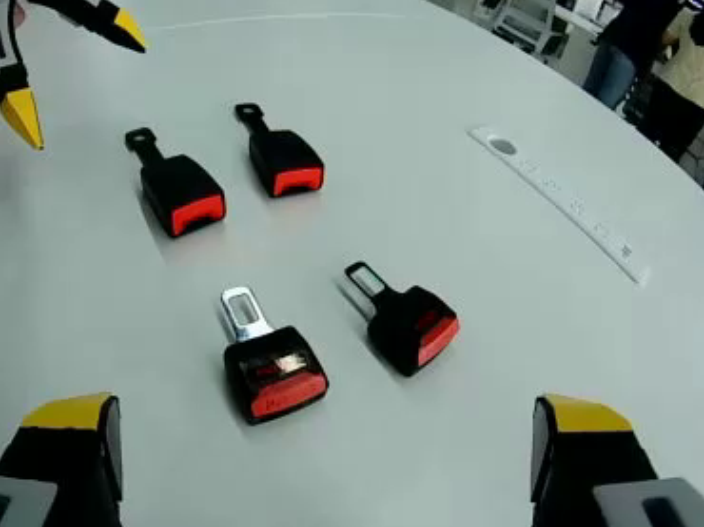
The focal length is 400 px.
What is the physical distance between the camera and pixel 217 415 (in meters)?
0.211

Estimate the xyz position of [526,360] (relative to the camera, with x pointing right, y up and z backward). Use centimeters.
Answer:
(14.0, -7.9, -29.7)

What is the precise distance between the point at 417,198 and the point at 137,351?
0.292 m

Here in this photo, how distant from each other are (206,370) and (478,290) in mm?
227

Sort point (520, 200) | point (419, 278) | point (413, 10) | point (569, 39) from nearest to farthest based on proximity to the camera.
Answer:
point (419, 278) → point (520, 200) → point (413, 10) → point (569, 39)

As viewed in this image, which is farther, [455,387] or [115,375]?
[455,387]

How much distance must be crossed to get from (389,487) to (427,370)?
88 mm

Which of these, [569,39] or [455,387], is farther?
[569,39]

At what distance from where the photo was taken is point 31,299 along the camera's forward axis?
0.214 m

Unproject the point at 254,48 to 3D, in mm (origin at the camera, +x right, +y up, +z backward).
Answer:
(-147, 335, -551)

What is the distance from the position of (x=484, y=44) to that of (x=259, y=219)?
86.2cm

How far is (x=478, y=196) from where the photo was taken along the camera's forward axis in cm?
43.5

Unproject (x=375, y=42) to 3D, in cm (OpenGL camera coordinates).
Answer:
(5.4, 41.8, -68.7)

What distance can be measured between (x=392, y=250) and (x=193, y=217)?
0.164m

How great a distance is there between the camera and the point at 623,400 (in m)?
0.294

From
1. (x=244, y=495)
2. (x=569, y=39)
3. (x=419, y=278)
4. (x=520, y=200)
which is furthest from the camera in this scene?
(x=569, y=39)

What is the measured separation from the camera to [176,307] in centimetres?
24.9

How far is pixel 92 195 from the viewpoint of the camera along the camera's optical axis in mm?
291

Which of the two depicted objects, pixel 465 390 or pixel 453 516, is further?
pixel 465 390

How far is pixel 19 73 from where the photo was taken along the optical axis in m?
0.195

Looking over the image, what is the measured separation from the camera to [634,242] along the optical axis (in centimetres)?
46.9

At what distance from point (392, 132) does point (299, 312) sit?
0.964 feet

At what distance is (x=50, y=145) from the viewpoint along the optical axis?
12.44 inches
